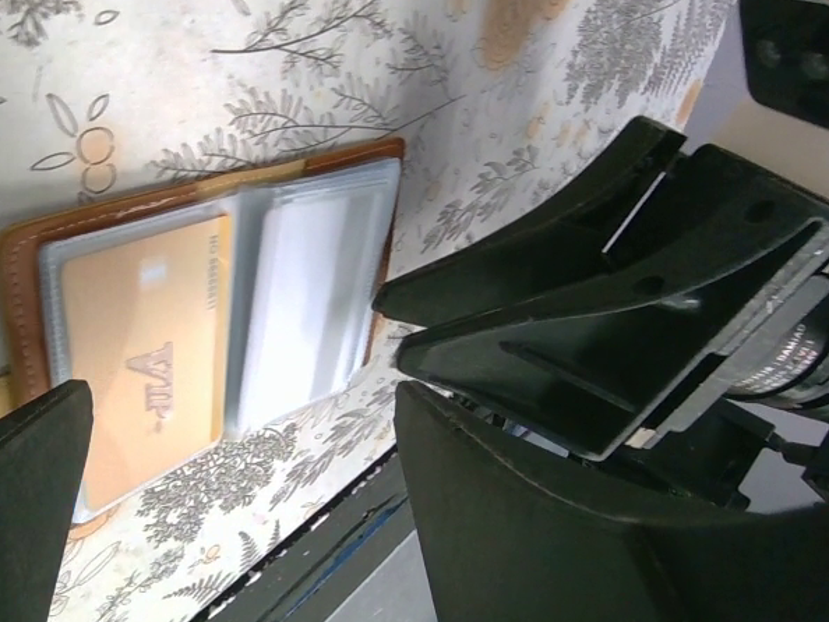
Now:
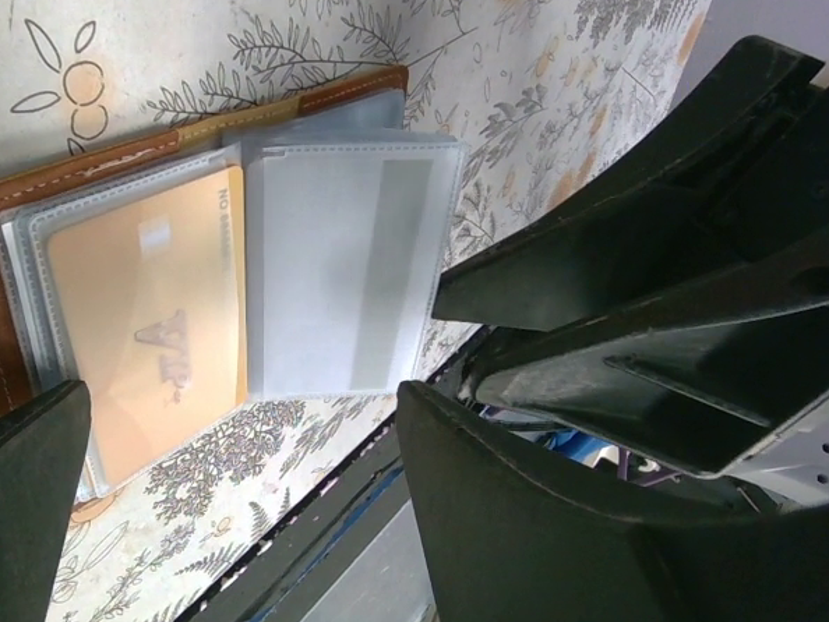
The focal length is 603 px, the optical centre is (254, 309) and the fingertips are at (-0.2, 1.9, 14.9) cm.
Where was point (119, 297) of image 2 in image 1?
[116, 326]
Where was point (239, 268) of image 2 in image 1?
[223, 308]
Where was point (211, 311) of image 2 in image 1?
[196, 346]
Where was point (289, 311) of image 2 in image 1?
[270, 349]
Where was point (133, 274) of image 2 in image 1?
[130, 305]
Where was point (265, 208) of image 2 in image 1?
[251, 253]
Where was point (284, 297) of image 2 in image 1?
[265, 336]
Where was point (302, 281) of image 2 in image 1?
[283, 320]
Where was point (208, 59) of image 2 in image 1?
[207, 124]
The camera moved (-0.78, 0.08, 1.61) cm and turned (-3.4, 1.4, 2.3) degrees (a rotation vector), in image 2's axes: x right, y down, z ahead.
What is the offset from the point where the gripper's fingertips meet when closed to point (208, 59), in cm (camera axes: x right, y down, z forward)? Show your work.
In image 1: (207, 124)
Lens distortion: small
Without the rotation = (207, 124) rotated by (3.4, -1.4, -2.3) degrees = (183, 86)
Disparity in y = 86 − 59 = 27 px
Pixels from centre = 86 − 309 = -223 px
Depth = (focal length × move down − pixels from centre × move ahead) ÷ disparity = (603 × 0.08 − (-223) × 1.61) ÷ 27 = (48.24 − (-359.03)) ÷ 27 = 407.27 ÷ 27 = 15.1 cm
Right of the camera = (x − centre x) × depth ÷ focal length = (208 − 254) × 15.1 ÷ 603 = -1.2 cm
Down from the camera = (y − centre y) × depth ÷ focal length = (59 − 309) × 15.1 ÷ 603 = -6.3 cm
Offset = (right, down, depth) − fingertips = (-1.2, -6.3, 15.1) − (-0.2, 1.9, 14.9) = (-1.0, -8.2, 0.2) cm
If I closed now, would that point be between the fingertips? no
